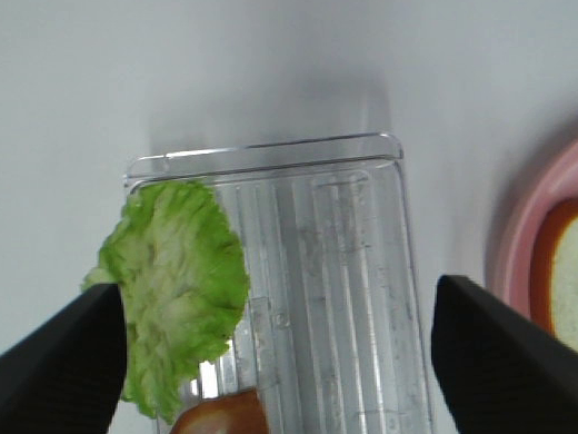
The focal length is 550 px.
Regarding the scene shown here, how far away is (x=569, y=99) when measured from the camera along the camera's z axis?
1.025 feet

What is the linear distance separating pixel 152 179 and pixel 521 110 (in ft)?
0.691

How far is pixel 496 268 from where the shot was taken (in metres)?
0.308

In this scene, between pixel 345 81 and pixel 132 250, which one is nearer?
pixel 132 250

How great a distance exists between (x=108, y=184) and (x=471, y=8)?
0.226m

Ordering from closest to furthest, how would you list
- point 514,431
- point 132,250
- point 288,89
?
1. point 514,431
2. point 132,250
3. point 288,89

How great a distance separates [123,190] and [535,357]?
25.3cm

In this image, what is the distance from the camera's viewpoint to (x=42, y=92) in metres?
0.295

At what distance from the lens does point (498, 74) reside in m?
0.309

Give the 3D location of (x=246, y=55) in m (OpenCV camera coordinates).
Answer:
(-0.024, -0.090, 0.300)

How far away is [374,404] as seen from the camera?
320 millimetres

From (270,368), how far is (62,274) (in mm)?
126

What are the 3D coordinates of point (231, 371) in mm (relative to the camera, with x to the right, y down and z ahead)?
(-32, 85, 314)

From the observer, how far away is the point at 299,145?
306 mm

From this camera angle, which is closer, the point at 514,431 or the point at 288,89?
the point at 514,431

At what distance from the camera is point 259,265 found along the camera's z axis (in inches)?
12.20

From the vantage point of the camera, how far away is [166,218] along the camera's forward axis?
264 millimetres

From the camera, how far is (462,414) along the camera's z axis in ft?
0.364

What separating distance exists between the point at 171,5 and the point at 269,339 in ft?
0.636

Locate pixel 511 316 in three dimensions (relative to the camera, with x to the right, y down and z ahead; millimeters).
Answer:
(40, 18, 101)

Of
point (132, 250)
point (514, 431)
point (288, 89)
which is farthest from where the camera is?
point (288, 89)

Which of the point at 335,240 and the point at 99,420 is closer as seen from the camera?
the point at 99,420

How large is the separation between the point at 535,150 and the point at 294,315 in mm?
165
